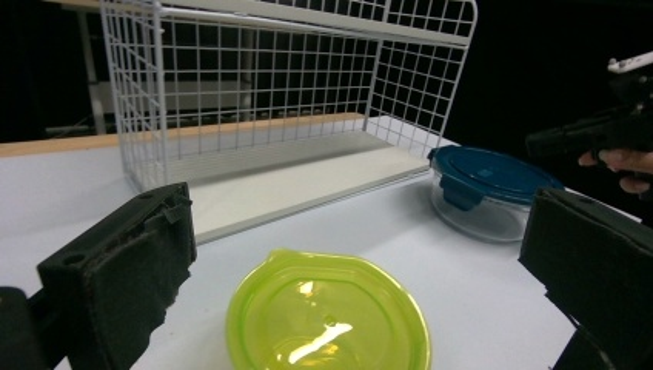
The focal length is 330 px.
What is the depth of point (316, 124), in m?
0.677
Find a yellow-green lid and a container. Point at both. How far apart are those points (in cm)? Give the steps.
Yellow-green lid: at (327, 313), depth ≈ 18.5 cm
Container: at (493, 188), depth ≈ 34.4 cm
Gap in the image plane ≈ 18.6 cm
Depth gap = 34.4 - 18.5 = 15.9 cm
Total distance = √(gap in the image plane² + depth gap²) = √(18.6² + 15.9²) = 24.5 cm
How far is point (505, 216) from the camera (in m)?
0.424
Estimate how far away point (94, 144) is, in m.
0.447
